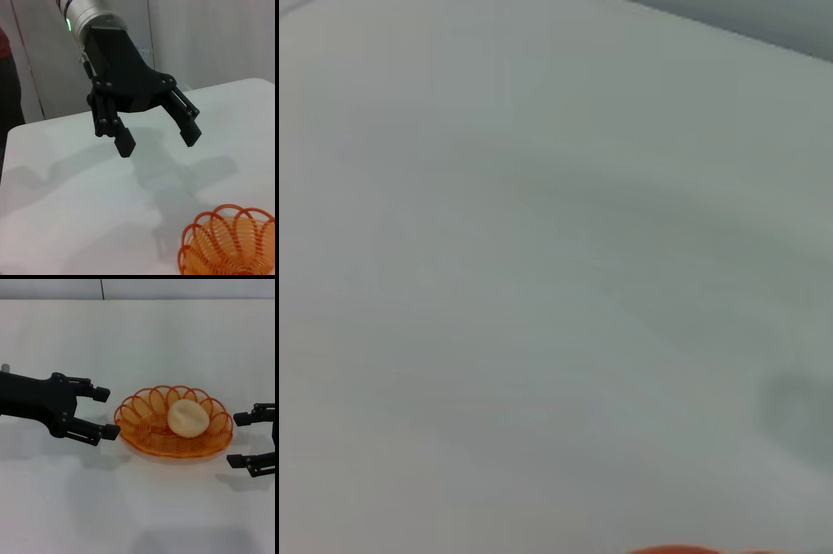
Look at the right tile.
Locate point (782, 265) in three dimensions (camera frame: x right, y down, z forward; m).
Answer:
(0.100, -0.005, 0.623)

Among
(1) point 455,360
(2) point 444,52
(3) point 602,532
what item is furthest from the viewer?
(2) point 444,52

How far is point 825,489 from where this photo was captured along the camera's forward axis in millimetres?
491

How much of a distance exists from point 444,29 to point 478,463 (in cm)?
37.0

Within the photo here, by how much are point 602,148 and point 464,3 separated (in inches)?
6.99

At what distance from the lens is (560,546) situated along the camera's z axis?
17.47 inches

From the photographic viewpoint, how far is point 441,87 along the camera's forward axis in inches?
28.21

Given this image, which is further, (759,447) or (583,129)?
(583,129)

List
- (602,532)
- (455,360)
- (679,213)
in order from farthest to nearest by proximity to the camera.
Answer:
(679,213), (455,360), (602,532)

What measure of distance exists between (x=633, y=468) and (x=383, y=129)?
9.80 inches

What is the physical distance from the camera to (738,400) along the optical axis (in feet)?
1.732

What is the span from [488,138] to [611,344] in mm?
168

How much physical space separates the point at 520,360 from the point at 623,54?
1.059 feet

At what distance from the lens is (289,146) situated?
63.6 centimetres

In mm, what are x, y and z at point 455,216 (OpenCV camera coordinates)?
(-42, -26, 610)

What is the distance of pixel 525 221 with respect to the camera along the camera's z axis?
0.617m

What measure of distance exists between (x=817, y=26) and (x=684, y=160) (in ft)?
0.717

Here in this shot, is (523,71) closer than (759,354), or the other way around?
(759,354)

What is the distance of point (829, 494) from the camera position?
489 millimetres

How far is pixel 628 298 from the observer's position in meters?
0.577

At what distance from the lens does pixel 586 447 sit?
487 mm

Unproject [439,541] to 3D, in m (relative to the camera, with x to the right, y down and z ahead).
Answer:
(-0.035, 0.079, 0.437)
